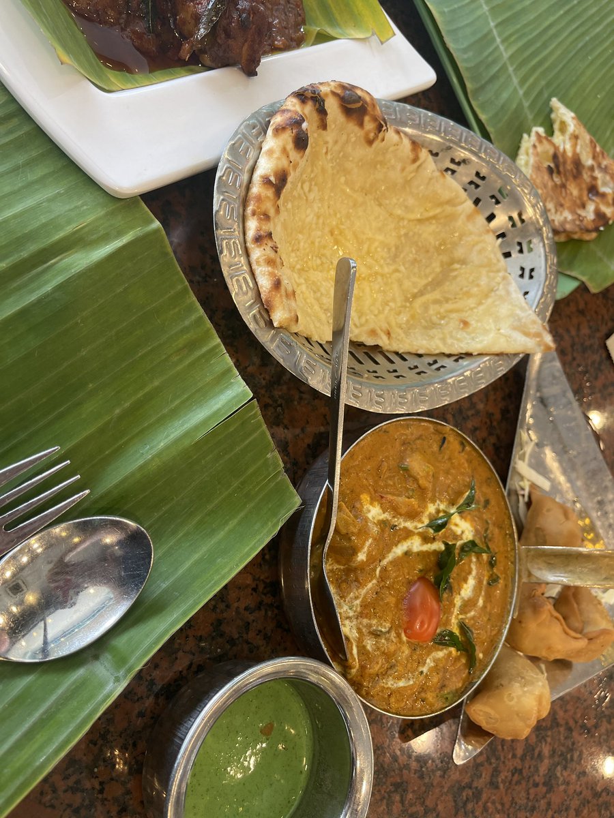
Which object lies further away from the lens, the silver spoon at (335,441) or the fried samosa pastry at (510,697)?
The fried samosa pastry
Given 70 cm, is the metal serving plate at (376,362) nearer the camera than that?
Yep
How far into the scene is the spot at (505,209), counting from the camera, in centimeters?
About 50.5 cm
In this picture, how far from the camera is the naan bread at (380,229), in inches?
About 18.6 in
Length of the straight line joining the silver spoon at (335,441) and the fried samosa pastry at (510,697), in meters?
About 0.182 m
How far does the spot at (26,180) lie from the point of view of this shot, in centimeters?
About 38.0 cm
